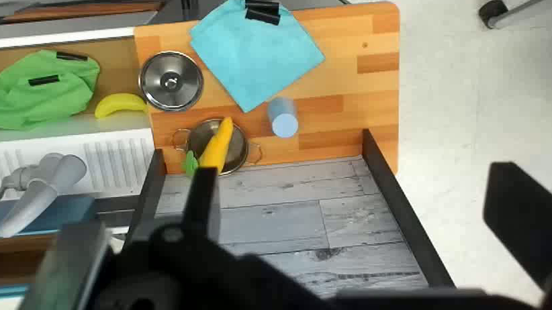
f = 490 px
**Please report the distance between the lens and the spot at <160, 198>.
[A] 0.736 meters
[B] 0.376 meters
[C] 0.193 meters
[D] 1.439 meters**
A

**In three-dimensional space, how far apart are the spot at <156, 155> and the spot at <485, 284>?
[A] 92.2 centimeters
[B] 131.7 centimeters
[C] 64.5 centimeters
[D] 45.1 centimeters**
B

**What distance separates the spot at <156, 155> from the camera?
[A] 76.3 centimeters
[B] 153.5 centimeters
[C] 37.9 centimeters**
A

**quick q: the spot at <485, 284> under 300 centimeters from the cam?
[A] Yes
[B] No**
A

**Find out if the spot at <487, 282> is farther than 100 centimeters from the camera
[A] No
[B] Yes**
B

